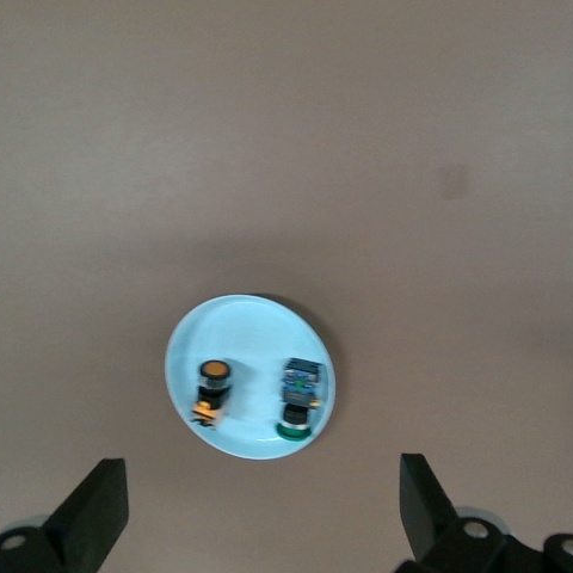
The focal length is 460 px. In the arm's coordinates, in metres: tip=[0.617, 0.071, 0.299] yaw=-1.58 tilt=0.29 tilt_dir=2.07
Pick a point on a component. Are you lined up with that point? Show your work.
Component: at (301, 400)
Where the gripper would land: (363, 285)
Error right in the picture ≈ -0.057 m
Error up in the picture ≈ -0.112 m
Picture right, in the arm's axes = (cos(yaw), sin(yaw)) = (cos(-1.58), sin(-1.58)) = (-0.009, -1.000)
Picture up, in the arm's axes = (-sin(yaw), cos(yaw)) = (1.000, -0.009)
Move = error right × picture right + error up × picture up = -0.057 × (-0.009, -1.000) + (-0.112) × (1.000, -0.009) = (-0.111, 0.058) m
Target = tip + move = (0.617, 0.071) + (-0.111, 0.058) = (0.506, 0.129) m
Length of the move = √((-0.111)² + 0.058²) = 0.125 m
Lined up (within 0.02 m)? 0.125 ≥ 0.02, so no
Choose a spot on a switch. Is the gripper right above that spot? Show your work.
Switch: at (214, 390)
Where the gripper would land: (363, 285)
Error right in the picture ≈ -0.149 m
Error up in the picture ≈ -0.107 m
Picture right, in the arm's axes = (cos(yaw), sin(yaw)) = (cos(-1.58), sin(-1.58)) = (-0.009, -1.000)
Picture up, in the arm's axes = (-sin(yaw), cos(yaw)) = (1.000, -0.009)
Move = error right × picture right + error up × picture up = -0.149 × (-0.009, -1.000) + (-0.107) × (1.000, -0.009) = (-0.106, 0.150) m
Target = tip + move = (0.617, 0.071) + (-0.106, 0.150) = (0.511, 0.221) m
Length of the move = √((-0.106)² + 0.150²) = 0.184 m
Lined up (within 0.02 m)? 0.184 ≥ 0.02, so no
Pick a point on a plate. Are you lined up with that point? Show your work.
Plate: at (257, 324)
Where the gripper would land: (363, 285)
Error right in the picture ≈ -0.110 m
Error up in the picture ≈ -0.043 m
Picture right, in the arm's axes = (cos(yaw), sin(yaw)) = (cos(-1.58), sin(-1.58)) = (-0.009, -1.000)
Picture up, in the arm's axes = (-sin(yaw), cos(yaw)) = (1.000, -0.009)
Move = error right × picture right + error up × picture up = -0.110 × (-0.009, -1.000) + (-0.043) × (1.000, -0.009) = (-0.042, 0.110) m
Target = tip + move = (0.617, 0.071) + (-0.042, 0.110) = (0.575, 0.181) m
Length of the move = √((-0.042)² + 0.110²) = 0.118 m
Lined up (within 0.02 m)? 0.118 ≥ 0.02, so no
